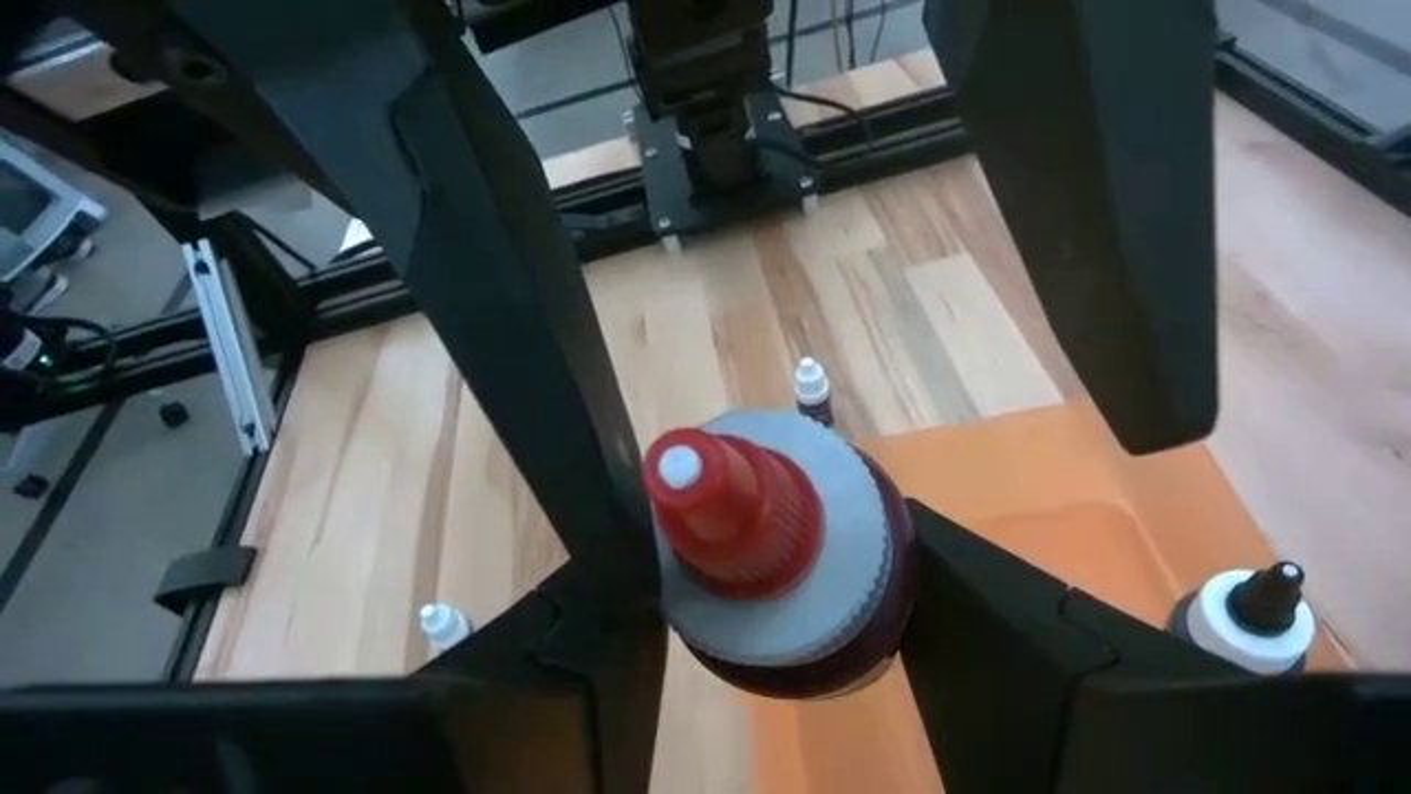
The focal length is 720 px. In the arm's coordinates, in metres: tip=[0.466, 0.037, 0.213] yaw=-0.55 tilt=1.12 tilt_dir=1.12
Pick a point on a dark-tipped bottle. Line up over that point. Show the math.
Dark-tipped bottle: pixel (1253, 618)
Spot straight below the gripper: (777, 523)
Error right in the image ≈ 0.118 m
Error up in the image ≈ 0.029 m, after correcting for the viewing angle (in raw pixels, the point is below the landing spot)
Image right, in the arm's axes = (cos(yaw), sin(yaw)) = (cos(-0.55), sin(-0.55)) = (0.853, -0.523)
Image up, in the arm's axes = (-sin(yaw), cos(yaw)) = (0.523, 0.853)
Move = error right · image right + error up · image up = 0.118 · (0.853, -0.523) + 0.029 · (0.523, 0.853) = (0.116, -0.037) m
Target = tip + move = (0.466, 0.037) + (0.116, -0.037) = (0.582, 0.000) m
Distance to move = √(0.116² + (-0.037)²) = 0.122 m
Lined up to begin with (within 0.02 m)? 0.122 ≥ 0.02, so no
